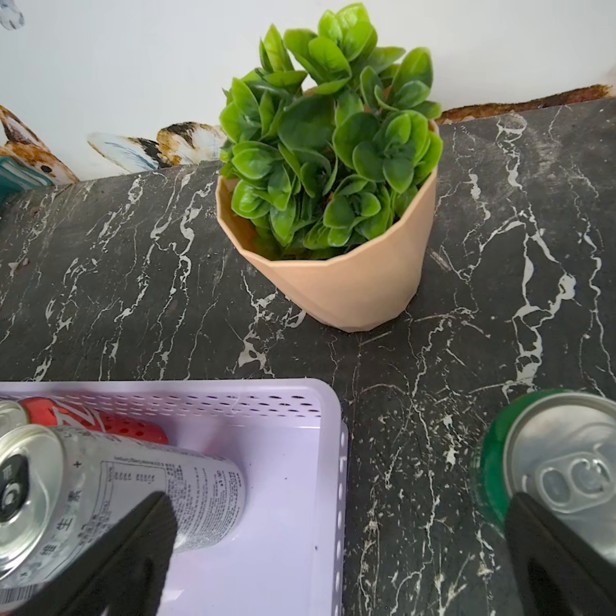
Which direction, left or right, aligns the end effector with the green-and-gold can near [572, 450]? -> right
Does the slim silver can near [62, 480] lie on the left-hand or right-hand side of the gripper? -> left
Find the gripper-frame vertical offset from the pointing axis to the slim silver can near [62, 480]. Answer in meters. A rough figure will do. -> 0.03 metres down
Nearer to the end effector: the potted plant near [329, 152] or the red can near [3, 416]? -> the potted plant
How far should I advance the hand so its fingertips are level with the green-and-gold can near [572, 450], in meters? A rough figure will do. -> 0.03 metres
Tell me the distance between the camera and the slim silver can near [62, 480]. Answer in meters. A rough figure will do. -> 0.14 metres
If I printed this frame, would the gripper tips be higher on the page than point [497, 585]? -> yes
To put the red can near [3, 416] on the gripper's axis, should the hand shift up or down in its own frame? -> down
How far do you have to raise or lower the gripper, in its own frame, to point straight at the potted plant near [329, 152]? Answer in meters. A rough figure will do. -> 0.08 metres up
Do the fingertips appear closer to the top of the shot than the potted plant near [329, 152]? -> no
